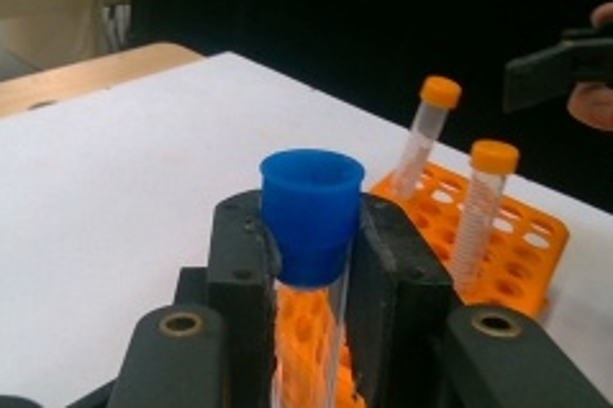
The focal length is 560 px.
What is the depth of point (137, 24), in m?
1.52
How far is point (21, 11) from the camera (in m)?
1.67
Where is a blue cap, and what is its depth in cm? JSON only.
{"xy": [311, 232], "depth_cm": 9.4}
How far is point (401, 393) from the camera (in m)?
0.08
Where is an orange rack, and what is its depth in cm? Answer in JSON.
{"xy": [527, 242], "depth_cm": 36.0}
